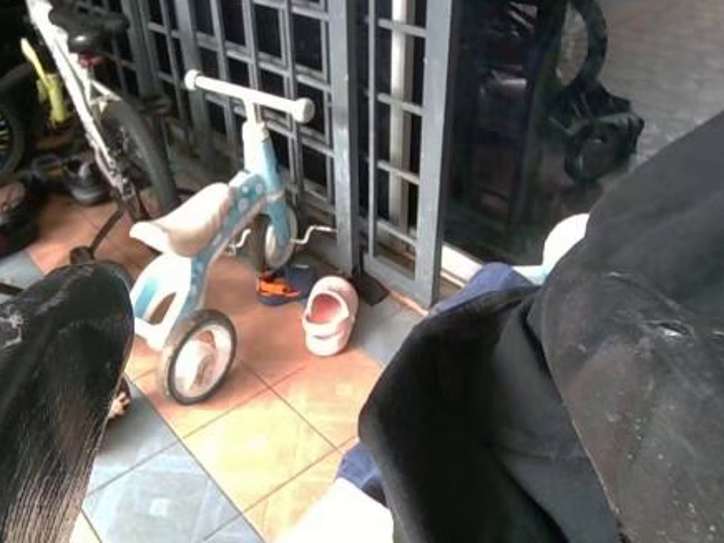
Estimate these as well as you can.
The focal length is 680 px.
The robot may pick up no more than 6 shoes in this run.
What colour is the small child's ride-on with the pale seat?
It is light blue with white or cream parts.
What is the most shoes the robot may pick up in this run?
The robot may pick up at most 6 shoes.
I'd like the distance from the camera to point x=226, y=226. No need to be exact. Reply in plain English.
127 centimetres or so.
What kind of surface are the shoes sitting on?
A floor of orange and grey tiles.
Is point x=39, y=40 nearer to the camera than point x=454, y=402, or the other way round? Reply in plain English.
Closer: point x=454, y=402
Range to the spot at x=512, y=482? No need to be exact. Reply in plain English.
Approximately 23 centimetres.
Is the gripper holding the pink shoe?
No, the pink shoe is resting on its own and nothing is gripping it.
Estimate the distance from the camera to point x=396, y=175. No need to be exact. Reply in plain English.
Depth: 127 centimetres.
